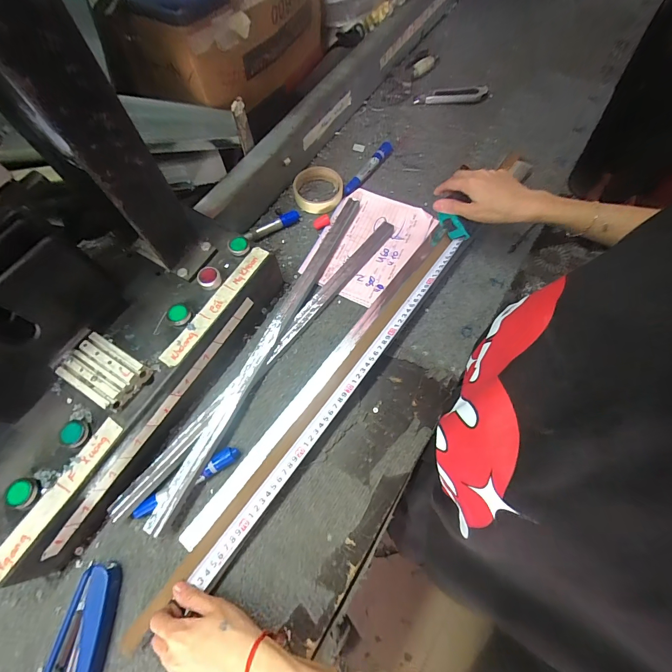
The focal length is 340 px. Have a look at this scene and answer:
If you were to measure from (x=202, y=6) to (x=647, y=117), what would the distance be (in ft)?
5.055

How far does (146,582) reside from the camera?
0.391 m

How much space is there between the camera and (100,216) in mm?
465

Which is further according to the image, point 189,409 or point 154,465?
point 189,409

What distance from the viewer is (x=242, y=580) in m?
0.391

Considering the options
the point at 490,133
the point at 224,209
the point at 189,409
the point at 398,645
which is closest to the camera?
the point at 189,409

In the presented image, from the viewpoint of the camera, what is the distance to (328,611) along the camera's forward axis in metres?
0.378

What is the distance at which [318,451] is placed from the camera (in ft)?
1.454

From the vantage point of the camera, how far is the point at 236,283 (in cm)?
45.1

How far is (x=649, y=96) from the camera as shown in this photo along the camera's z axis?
114.2 cm

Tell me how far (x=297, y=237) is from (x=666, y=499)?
528 mm

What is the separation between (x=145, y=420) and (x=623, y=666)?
0.432 metres

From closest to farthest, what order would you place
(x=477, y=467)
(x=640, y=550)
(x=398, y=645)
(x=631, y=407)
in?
(x=640, y=550)
(x=631, y=407)
(x=477, y=467)
(x=398, y=645)

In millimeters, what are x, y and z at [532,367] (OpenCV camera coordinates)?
(140, 22, 243)

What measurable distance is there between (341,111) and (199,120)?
274 millimetres

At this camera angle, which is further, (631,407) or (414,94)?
(414,94)

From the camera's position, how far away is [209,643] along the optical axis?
312 millimetres

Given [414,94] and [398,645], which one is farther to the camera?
[398,645]

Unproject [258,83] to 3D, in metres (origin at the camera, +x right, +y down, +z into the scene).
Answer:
(-0.130, -0.422, 0.570)

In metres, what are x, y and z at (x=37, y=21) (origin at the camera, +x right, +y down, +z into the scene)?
(-0.198, -0.209, 0.227)

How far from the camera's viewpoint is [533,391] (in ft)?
0.767

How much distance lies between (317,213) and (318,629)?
1.903 ft

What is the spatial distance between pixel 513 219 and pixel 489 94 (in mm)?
411
